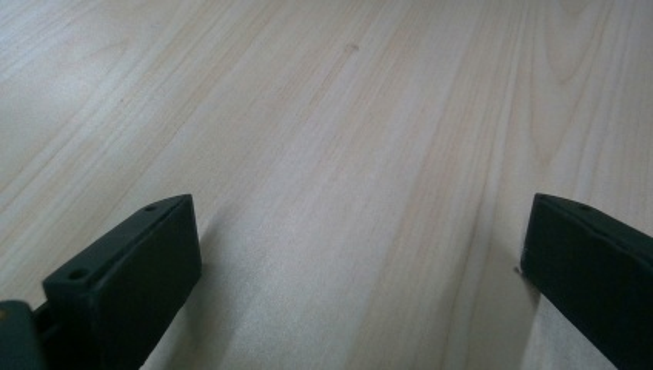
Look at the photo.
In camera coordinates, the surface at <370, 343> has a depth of 9.1 cm.
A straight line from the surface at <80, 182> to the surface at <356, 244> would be 9.3 cm long.
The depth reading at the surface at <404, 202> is 10.9 cm.
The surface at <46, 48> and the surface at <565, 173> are 20.7 cm apart.
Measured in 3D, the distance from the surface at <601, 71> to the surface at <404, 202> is 10.7 cm.
